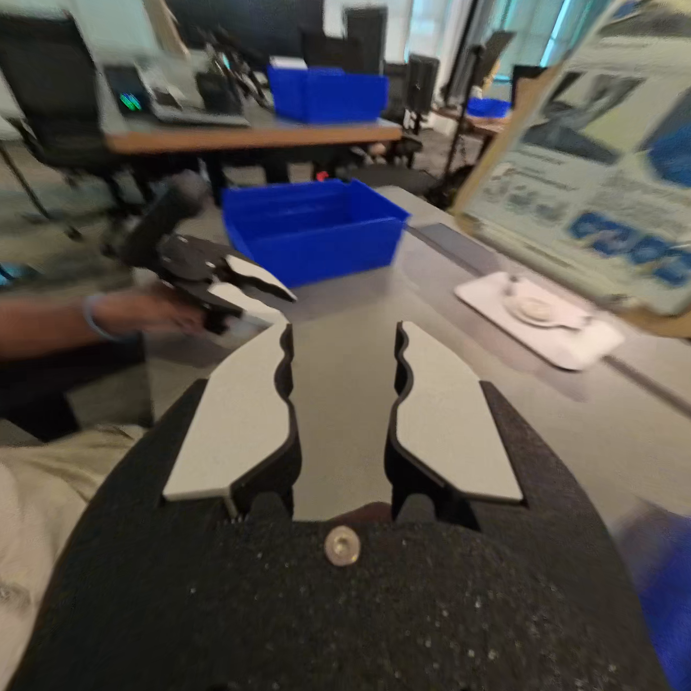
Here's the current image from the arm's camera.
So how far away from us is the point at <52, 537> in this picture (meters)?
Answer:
0.278 m.
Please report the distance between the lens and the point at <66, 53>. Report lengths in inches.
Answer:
63.1 in.
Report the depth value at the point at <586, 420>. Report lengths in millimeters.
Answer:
354 mm.
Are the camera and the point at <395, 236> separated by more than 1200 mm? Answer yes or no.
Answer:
No.
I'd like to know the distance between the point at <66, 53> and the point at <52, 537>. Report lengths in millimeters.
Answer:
2566 mm.
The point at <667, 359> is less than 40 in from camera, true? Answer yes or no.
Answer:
Yes.
